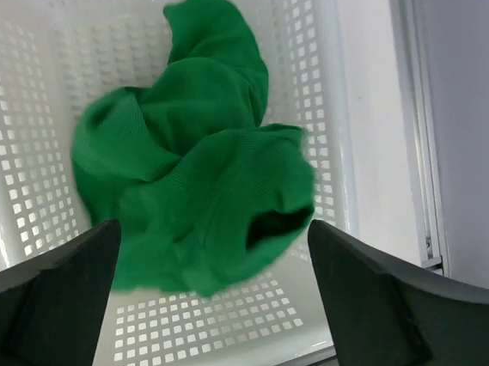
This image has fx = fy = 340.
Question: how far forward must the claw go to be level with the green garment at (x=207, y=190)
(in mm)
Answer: ~81 mm

